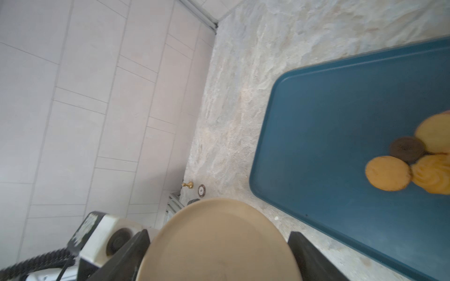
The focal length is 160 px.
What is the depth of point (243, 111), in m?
0.453
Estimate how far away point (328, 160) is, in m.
0.271
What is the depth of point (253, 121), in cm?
41.7
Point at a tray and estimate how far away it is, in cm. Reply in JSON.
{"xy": [341, 97], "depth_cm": 27.1}
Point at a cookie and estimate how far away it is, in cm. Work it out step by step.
Pixel: (387, 176)
Edges: (388, 156), (388, 190)
Span in the image = 190 - 156 = 34 px
True span ≈ 4.3 cm
Depth = focal length × true span / span in the image = 160 × 4.3 / 34 = 20.2 cm
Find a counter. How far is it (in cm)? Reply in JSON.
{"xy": [243, 97], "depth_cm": 46.2}
